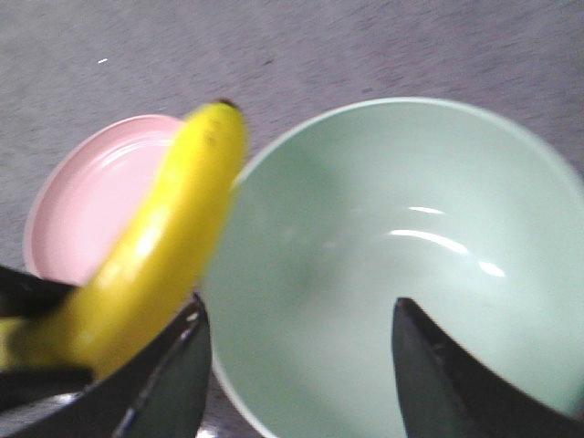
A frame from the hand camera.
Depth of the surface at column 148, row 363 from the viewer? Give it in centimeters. 8.5
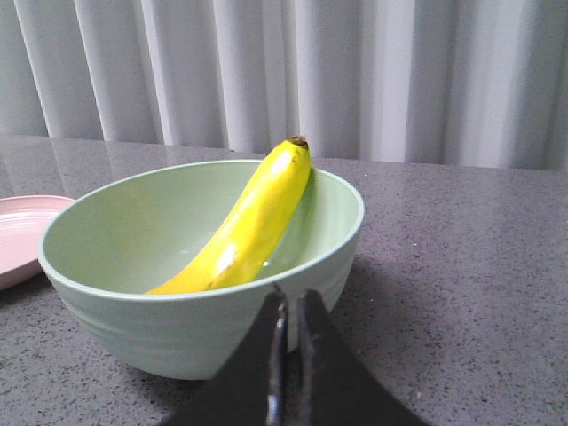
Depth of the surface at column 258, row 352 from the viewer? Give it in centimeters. 8.4
